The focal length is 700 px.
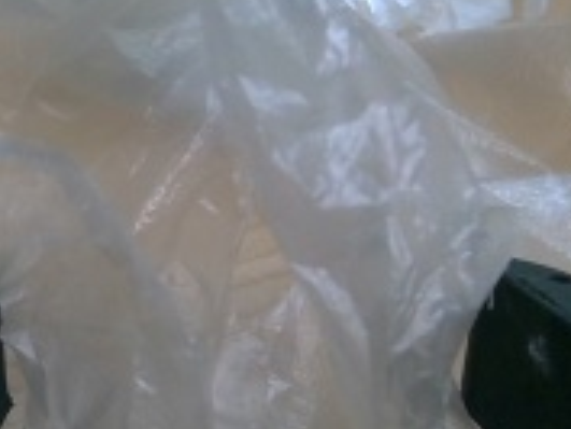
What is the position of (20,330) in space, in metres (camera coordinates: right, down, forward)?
(-0.037, 0.016, 0.092)

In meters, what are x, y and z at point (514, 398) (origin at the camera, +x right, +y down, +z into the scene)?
(0.028, 0.023, 0.093)

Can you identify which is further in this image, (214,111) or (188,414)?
(214,111)

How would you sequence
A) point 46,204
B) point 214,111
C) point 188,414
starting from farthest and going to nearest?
point 214,111 → point 46,204 → point 188,414

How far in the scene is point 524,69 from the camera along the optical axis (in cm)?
18.6

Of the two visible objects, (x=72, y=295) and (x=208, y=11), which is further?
(x=208, y=11)

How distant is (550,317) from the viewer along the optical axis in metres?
0.087

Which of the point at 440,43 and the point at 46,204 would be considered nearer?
the point at 46,204

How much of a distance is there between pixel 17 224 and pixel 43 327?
0.072 ft

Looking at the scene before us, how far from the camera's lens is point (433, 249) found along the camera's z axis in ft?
0.342

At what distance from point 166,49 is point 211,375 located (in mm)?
79

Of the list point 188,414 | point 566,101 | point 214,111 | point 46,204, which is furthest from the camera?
point 566,101

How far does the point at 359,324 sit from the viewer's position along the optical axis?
0.105 metres

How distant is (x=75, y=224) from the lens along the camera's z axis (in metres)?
0.112

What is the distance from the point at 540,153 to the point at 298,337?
0.307 ft

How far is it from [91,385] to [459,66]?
13.0 centimetres

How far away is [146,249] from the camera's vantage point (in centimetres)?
11.6

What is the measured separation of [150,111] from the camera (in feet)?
0.471

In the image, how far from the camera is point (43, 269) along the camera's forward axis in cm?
10.0

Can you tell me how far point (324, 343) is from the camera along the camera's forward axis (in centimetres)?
10.8

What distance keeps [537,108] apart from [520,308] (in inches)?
4.04

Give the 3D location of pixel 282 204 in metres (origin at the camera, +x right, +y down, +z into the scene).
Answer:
(-0.001, -0.002, 0.127)

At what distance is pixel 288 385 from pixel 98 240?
0.038 meters
